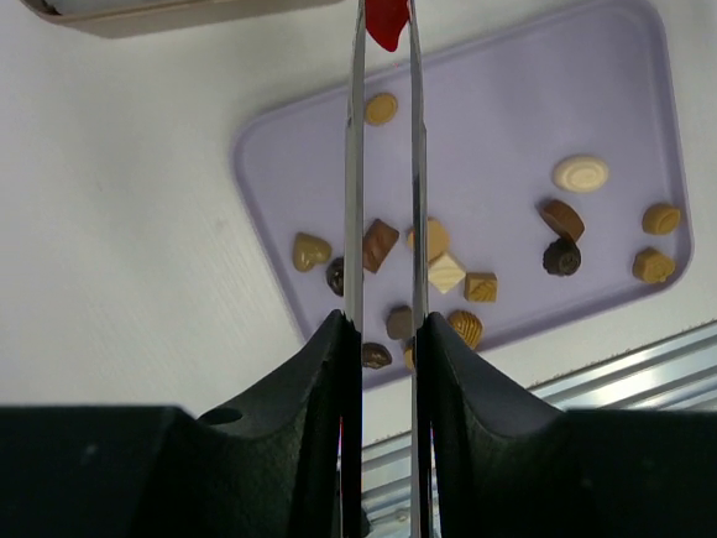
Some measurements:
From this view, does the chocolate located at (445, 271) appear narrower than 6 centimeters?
Yes.
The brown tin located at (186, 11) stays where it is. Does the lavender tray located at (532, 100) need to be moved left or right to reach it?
Left.
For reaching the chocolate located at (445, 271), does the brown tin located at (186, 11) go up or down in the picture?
Down.
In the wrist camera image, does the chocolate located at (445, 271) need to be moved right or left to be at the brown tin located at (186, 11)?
Left.
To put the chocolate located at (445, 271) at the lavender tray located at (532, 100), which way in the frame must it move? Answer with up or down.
Up.
